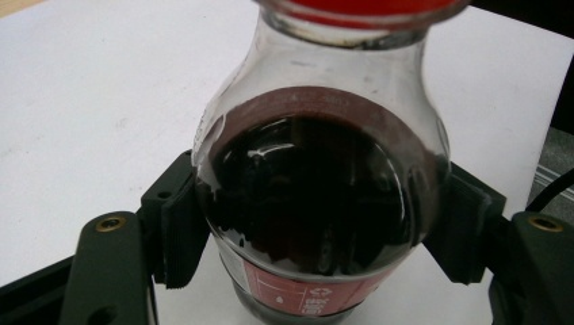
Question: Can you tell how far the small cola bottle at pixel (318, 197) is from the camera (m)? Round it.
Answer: 0.07 m

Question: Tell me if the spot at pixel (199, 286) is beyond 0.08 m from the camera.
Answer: yep

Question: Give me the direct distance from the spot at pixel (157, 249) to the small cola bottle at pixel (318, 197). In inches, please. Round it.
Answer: 2 in

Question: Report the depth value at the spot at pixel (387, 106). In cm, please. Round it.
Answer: 7 cm

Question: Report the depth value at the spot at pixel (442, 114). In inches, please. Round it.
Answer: 10 in

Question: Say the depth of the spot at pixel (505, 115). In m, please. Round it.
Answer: 0.26 m

